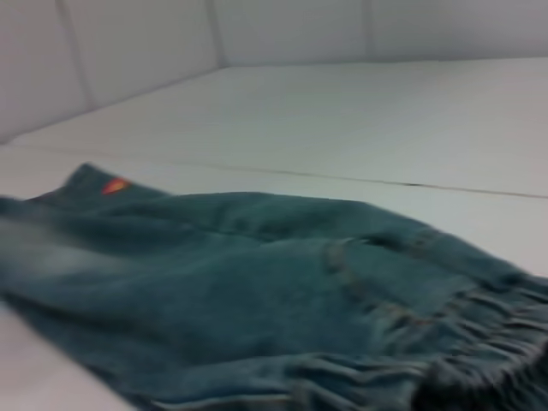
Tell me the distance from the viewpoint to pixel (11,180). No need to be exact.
Its depth is about 0.64 metres.
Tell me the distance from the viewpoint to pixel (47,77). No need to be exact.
Its depth is about 0.90 metres.
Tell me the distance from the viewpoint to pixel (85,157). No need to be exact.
Its depth is about 0.70 metres.
